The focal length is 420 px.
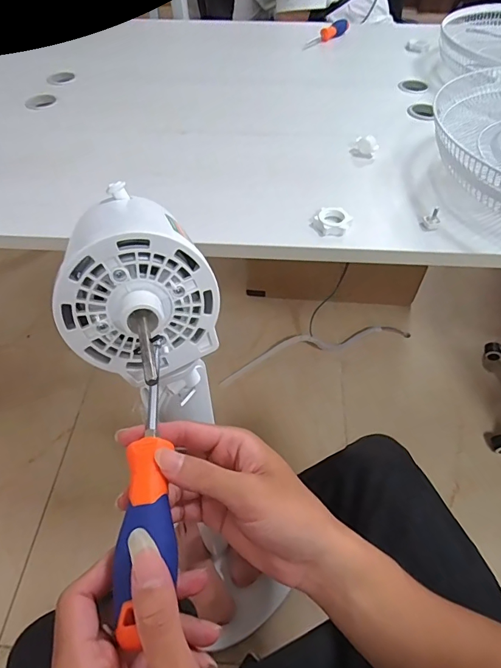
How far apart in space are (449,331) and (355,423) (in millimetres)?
792

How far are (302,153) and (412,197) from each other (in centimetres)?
22.1

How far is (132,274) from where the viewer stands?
11.61 inches

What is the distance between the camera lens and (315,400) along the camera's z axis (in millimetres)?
1260

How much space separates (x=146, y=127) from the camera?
0.853 metres

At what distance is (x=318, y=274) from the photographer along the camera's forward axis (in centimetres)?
154.8

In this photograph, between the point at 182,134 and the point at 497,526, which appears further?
the point at 497,526

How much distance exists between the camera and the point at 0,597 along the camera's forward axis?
1.015 meters

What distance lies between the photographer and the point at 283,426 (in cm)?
121.8

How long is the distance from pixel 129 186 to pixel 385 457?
2.103 feet

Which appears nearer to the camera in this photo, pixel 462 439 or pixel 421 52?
pixel 421 52

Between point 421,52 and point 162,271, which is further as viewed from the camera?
point 421,52

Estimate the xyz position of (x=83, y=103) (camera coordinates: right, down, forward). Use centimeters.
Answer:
(-35.8, -49.4, 90.4)

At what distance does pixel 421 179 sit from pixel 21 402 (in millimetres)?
1338

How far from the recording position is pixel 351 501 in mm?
584

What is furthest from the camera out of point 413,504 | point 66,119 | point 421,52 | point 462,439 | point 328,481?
point 462,439

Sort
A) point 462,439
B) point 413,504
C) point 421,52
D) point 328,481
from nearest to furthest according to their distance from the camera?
point 413,504
point 328,481
point 421,52
point 462,439

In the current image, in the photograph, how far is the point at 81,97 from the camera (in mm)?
917

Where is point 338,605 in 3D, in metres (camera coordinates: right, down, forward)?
(0.055, 0.170, 0.264)

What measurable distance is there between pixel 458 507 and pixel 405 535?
77.0 centimetres

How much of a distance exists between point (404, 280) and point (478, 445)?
0.628 meters

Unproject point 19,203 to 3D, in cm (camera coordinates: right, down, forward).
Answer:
(-42.0, -23.7, 76.7)

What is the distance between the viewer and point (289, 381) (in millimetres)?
1291
